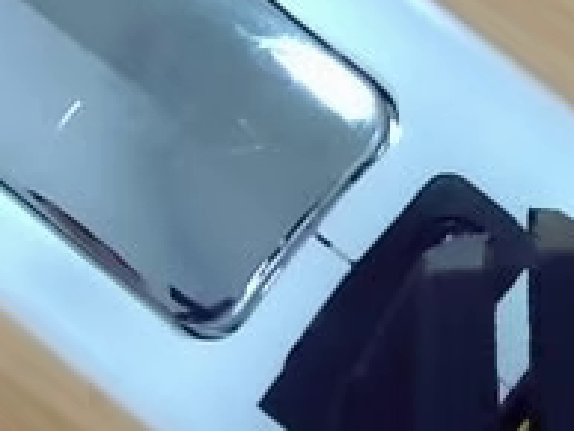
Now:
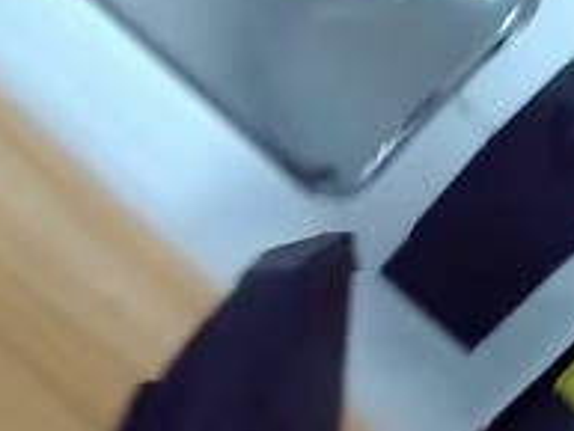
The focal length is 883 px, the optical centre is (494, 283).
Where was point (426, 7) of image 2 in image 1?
[287, 142]
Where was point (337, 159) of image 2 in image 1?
[210, 299]
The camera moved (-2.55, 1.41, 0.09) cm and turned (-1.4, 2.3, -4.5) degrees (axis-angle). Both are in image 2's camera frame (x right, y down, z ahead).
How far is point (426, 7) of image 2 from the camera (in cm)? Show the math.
Match in image 1: (287, 142)
Lens distortion: small
Without the rotation = (287, 142) rotated by (1.4, -2.3, 4.5) degrees = (261, 101)
Disparity in x = 261 - 426 = -165 px
Pixels from centre = 261 - 494 = -233 px
Depth = (focal length * move right - pixels from centre * move ahead) / disparity = (883 * (-2.55) - (-233) * 0.09) / (-165) = (-2251.65 - (-20.97)) / (-165) = -2230.68 / (-165) = 13.5 cm
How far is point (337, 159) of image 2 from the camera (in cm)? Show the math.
Match in image 1: (210, 299)
Lens distortion: small
Without the rotation = (210, 299) rotated by (1.4, -2.3, 4.5) degrees = (171, 253)
Disparity in x = 171 - 337 = -166 px
Pixels from centre = 171 - 494 = -323 px
Depth = (focal length * move right - pixels from centre * move ahead) / disparity = (883 * (-2.55) - (-323) * 0.09) / (-166) = (-2251.65 - (-29.07)) / (-166) = -2222.58 / (-166) = 13.4 cm
